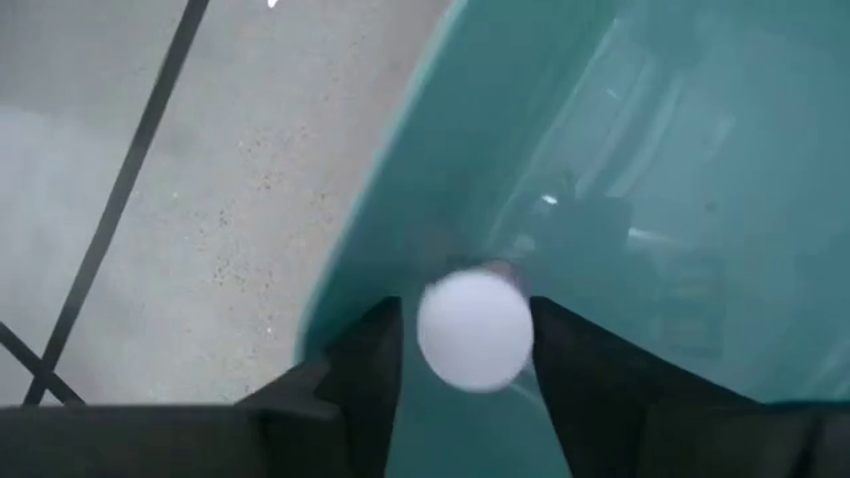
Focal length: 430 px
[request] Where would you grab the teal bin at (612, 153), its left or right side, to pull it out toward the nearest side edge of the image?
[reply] Right.
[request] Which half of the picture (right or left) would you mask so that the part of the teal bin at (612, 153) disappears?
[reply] Right.
